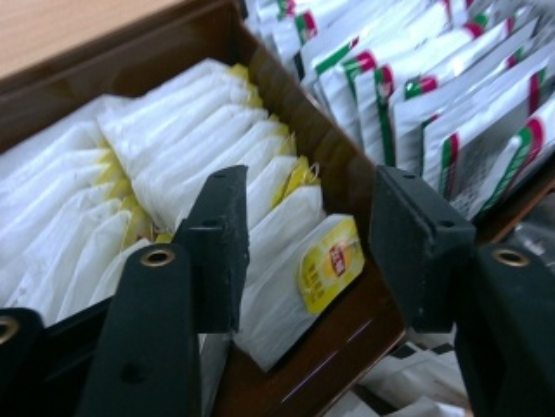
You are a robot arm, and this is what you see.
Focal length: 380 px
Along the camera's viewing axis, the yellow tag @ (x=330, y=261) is 13.7 centimetres out.
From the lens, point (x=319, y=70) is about 13.8 centimetres away.
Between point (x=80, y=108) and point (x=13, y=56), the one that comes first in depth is point (x=80, y=108).
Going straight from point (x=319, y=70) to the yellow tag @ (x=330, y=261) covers 7.0 centimetres.
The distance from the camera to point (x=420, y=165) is 13.4 centimetres.
